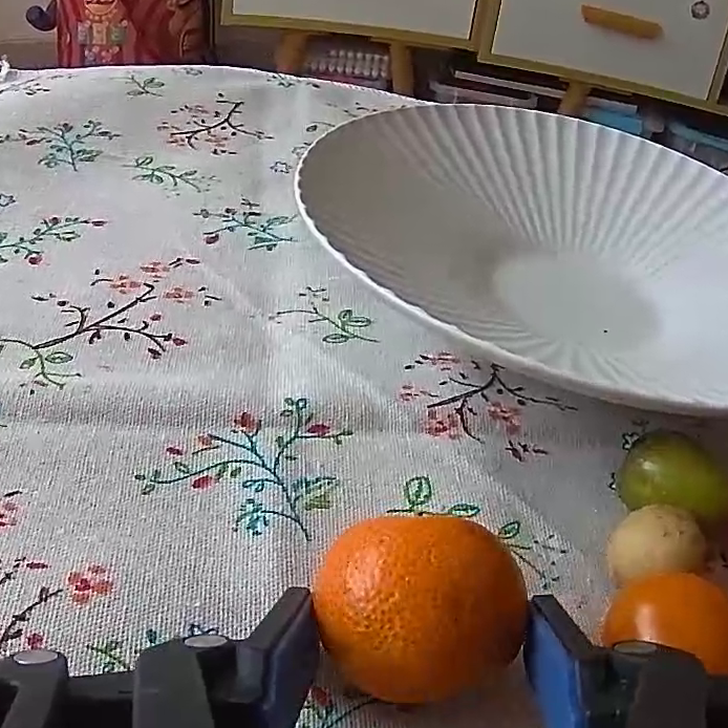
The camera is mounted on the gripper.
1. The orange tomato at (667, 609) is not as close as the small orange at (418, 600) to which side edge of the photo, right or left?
left
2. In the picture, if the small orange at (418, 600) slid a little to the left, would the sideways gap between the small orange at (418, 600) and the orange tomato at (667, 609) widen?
yes
